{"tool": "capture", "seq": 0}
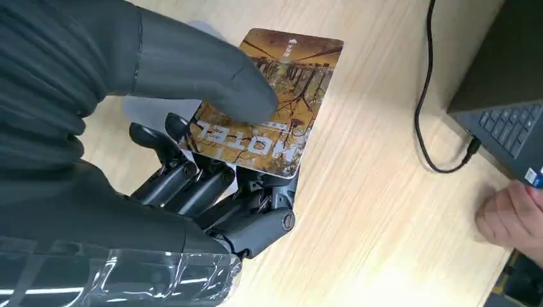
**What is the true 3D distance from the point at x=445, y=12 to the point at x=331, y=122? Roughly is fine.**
18 cm

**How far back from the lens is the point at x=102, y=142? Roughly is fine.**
20 cm

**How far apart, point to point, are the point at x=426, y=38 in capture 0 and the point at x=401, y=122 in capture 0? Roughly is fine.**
9 cm

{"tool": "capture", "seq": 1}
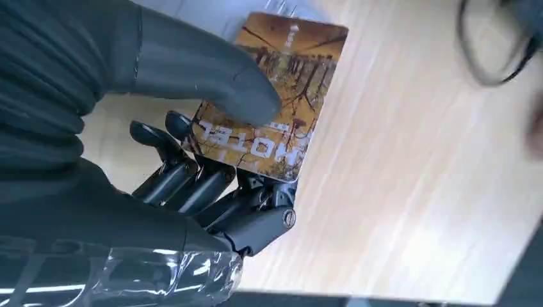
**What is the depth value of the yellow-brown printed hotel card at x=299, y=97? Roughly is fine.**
13 cm

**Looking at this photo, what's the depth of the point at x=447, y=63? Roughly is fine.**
24 cm

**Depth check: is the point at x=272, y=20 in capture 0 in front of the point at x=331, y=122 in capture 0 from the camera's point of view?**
Yes

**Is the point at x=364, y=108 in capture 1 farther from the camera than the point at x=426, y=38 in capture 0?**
No

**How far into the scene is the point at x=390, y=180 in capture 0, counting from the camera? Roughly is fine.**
30 cm

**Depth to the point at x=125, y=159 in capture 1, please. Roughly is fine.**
18 cm

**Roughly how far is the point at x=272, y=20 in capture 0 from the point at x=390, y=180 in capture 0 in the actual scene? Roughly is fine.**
20 cm

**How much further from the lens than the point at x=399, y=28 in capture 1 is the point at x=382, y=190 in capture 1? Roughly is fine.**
4 cm

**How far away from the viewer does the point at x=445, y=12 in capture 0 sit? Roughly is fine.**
29 cm

